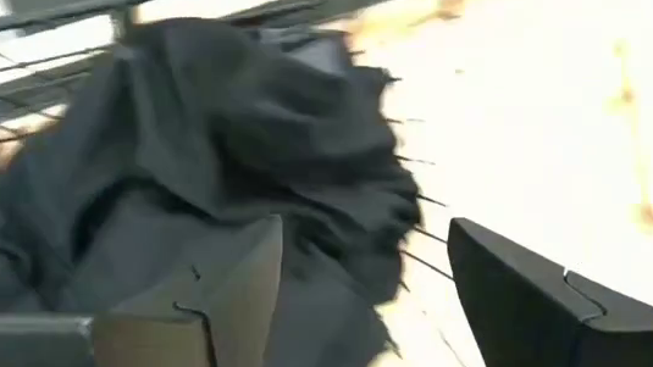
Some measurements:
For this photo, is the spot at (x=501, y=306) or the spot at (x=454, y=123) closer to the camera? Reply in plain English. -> When the spot at (x=501, y=306) and the spot at (x=454, y=123) are compared by distance to the camera, the closer is the spot at (x=501, y=306).
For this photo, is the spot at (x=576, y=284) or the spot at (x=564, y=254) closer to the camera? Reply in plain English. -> When the spot at (x=576, y=284) and the spot at (x=564, y=254) are compared by distance to the camera, the closer is the spot at (x=576, y=284).
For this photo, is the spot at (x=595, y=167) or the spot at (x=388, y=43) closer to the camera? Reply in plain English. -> When the spot at (x=595, y=167) and the spot at (x=388, y=43) are compared by distance to the camera, the closer is the spot at (x=388, y=43).
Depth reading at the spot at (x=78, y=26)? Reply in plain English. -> In this image, the depth of the spot at (x=78, y=26) is roughly 25.1 cm.
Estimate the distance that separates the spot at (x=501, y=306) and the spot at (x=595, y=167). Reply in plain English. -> As the crow flies, the spot at (x=501, y=306) to the spot at (x=595, y=167) is 33.1 cm.
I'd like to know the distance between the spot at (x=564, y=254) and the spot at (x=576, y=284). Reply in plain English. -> The Euclidean distance from the spot at (x=564, y=254) to the spot at (x=576, y=284) measures 33.1 cm.
